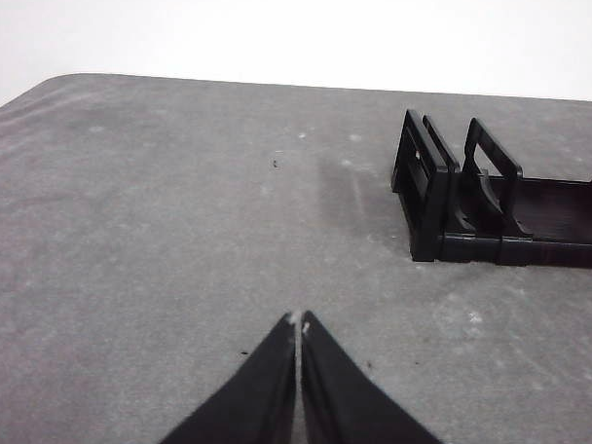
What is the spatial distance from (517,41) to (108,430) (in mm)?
724

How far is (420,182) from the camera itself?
346 mm

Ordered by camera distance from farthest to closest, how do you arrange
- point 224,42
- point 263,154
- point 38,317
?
1. point 224,42
2. point 263,154
3. point 38,317

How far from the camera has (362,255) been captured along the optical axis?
0.340 metres

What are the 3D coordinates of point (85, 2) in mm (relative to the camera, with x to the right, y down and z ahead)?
(-308, -321, 650)

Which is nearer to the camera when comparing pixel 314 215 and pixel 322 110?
pixel 314 215

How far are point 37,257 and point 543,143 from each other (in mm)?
559

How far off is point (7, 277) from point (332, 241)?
231mm

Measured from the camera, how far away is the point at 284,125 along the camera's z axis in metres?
0.559

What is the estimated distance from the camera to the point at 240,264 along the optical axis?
324mm

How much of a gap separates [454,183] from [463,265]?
2.70 inches

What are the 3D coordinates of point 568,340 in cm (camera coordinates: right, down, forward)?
(17.1, 7.4, 27.8)

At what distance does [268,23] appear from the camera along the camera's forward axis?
661mm

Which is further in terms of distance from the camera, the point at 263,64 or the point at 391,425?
the point at 263,64

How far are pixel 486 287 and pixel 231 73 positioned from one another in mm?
532

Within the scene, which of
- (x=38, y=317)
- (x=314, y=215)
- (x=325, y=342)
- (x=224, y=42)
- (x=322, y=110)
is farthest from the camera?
(x=224, y=42)

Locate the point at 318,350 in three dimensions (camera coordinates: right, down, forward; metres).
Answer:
(0.005, 0.028, 0.098)

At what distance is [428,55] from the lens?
0.680 metres

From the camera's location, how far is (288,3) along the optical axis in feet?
2.116

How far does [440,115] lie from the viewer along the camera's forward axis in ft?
2.034

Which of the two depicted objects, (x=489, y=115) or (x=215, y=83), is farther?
(x=215, y=83)

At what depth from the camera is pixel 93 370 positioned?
243mm

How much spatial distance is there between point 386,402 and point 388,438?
10 millimetres
